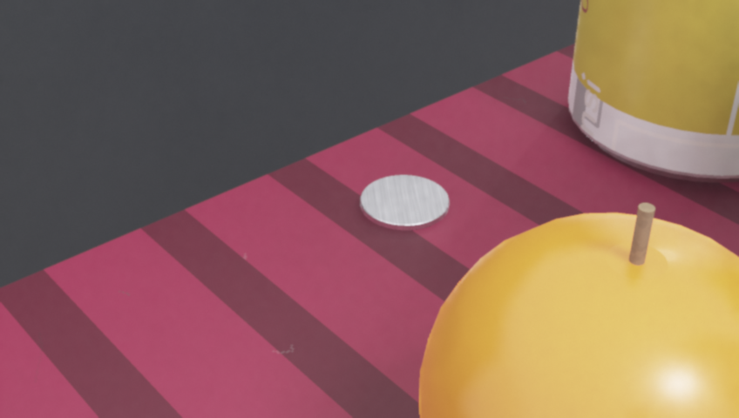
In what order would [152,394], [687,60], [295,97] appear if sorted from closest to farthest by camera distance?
1. [152,394]
2. [687,60]
3. [295,97]

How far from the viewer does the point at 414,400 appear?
0.223 meters

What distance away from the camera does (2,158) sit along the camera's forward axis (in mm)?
525

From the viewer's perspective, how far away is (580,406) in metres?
0.150

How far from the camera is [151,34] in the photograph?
0.550 m

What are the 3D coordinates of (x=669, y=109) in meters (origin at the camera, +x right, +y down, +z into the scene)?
(0.081, -0.027, 0.280)

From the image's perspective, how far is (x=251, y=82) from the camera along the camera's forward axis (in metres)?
0.610

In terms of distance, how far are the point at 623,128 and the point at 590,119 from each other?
0.013 meters

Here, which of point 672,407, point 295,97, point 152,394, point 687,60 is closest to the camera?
point 672,407

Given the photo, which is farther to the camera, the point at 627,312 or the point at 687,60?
the point at 687,60

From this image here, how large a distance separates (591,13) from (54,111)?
1.081ft

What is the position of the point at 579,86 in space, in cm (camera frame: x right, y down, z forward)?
(6.2, -3.6, 30.5)

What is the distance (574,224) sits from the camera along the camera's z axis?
17.5cm

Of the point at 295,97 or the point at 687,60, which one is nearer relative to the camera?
the point at 687,60

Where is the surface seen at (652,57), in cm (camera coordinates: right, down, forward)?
(7.5, -4.0, 27.5)

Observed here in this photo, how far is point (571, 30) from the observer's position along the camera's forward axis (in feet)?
2.616

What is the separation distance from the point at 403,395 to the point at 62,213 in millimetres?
384

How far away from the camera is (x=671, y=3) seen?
26.5 cm

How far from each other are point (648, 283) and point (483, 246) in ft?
0.363

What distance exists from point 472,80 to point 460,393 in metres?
0.598

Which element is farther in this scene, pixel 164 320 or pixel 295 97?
pixel 295 97

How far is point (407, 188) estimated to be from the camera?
11.28 inches
